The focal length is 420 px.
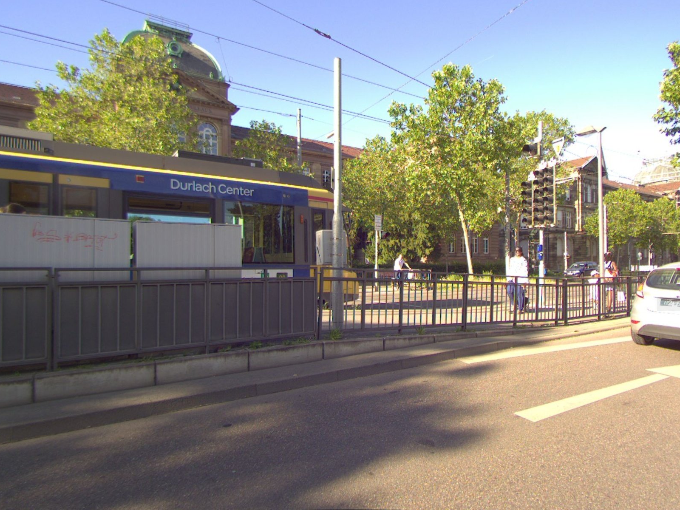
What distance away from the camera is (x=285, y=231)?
9373mm

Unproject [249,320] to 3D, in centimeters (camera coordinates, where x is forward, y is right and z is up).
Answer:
(511, -109, -76)

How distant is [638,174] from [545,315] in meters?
17.5

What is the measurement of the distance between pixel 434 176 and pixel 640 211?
2118 inches

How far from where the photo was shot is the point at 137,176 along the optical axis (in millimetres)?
7822

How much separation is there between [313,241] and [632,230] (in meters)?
84.4

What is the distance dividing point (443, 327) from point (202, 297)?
404 centimetres

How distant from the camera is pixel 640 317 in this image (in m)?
6.60

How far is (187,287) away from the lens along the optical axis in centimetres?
467

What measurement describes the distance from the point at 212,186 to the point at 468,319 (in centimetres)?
576

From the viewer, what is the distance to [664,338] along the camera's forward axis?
24.0ft

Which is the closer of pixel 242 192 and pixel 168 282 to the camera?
pixel 168 282

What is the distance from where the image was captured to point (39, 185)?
7.23 meters

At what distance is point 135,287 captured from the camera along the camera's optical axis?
14.5ft

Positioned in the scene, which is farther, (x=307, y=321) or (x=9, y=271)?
(x=307, y=321)

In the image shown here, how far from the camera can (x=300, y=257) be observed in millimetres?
9650

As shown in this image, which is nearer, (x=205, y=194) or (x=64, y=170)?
(x=64, y=170)

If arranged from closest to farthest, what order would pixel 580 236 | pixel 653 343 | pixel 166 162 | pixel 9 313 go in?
pixel 9 313 < pixel 653 343 < pixel 166 162 < pixel 580 236

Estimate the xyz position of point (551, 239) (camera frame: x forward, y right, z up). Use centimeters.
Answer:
(6657, 3446, 248)

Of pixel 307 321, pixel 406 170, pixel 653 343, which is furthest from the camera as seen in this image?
pixel 406 170

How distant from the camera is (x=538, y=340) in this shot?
707 cm

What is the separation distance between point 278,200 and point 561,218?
7047cm

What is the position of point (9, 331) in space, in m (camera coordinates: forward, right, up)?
(3.87, -2.96, -0.66)
